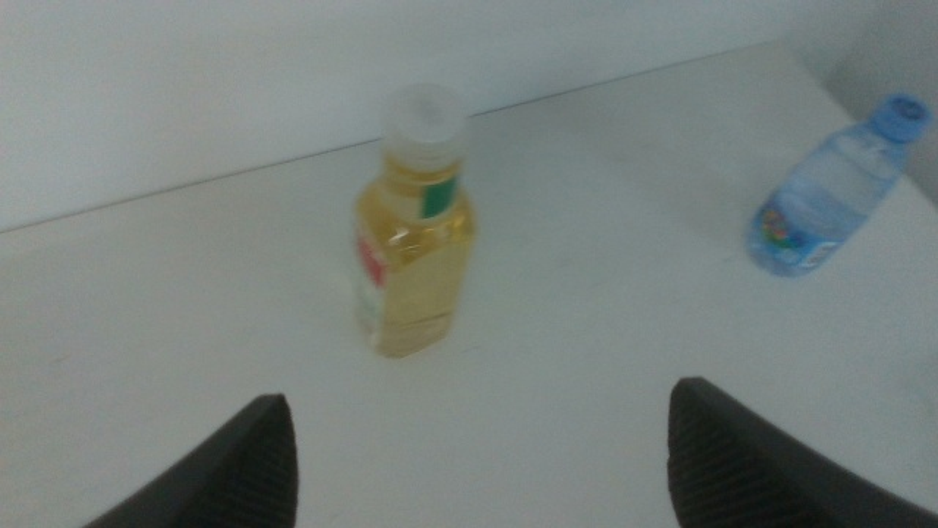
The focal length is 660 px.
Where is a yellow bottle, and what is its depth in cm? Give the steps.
Pixel: (412, 233)
Endpoints: (356, 220), (475, 220)
Span in pixels = 475 - 356 = 119 px
Physical span ~ 6.7 cm
Depth = focal length * physical span / span in pixels = 660 * 6.7 / 119 = 37.2 cm
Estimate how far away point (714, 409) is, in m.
0.100
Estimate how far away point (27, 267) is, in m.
0.471
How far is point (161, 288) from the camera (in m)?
0.475
